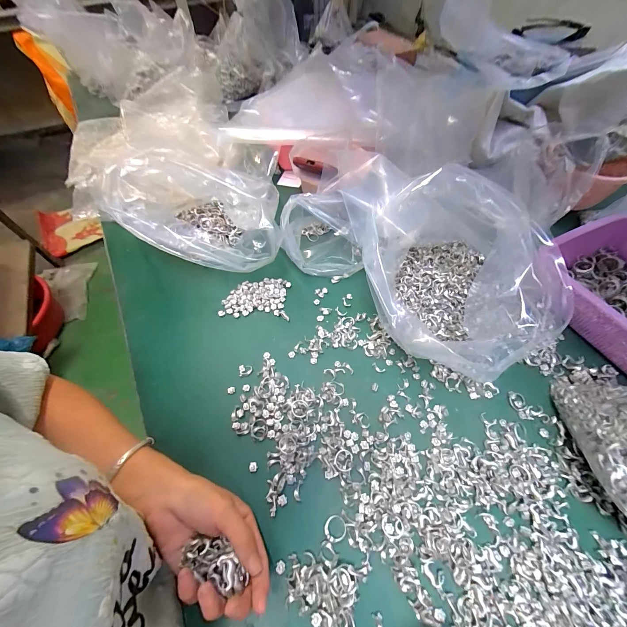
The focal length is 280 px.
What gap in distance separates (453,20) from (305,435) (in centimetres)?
78.9

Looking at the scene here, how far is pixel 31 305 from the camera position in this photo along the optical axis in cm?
126.4

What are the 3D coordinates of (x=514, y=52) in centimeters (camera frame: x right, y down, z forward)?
(38.6, -50.3, 53.7)

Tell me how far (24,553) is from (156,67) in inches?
39.62

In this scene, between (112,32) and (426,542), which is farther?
(112,32)

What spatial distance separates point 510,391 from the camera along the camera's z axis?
0.365 m

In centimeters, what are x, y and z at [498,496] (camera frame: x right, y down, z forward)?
(19.9, 19.7, 29.9)

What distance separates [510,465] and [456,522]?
0.092 meters

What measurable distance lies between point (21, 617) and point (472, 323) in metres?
0.452

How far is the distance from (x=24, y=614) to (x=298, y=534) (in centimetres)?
21.3

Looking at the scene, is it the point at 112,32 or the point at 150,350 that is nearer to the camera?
the point at 150,350

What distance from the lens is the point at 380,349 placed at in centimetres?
39.9

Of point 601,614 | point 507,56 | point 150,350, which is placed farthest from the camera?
point 507,56

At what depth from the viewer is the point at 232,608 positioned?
20.8 centimetres

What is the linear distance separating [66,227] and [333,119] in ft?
5.378

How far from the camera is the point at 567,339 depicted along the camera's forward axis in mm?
409

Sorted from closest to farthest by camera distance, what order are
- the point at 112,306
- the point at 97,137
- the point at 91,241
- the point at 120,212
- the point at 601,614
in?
the point at 601,614, the point at 120,212, the point at 97,137, the point at 112,306, the point at 91,241

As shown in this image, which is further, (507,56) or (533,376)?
(507,56)

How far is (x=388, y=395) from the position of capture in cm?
36.5

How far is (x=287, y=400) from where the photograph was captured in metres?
0.359

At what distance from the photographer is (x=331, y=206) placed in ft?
1.419

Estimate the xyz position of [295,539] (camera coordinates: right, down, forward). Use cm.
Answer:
(-1.9, 23.0, 28.3)

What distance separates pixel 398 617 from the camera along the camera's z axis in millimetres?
253
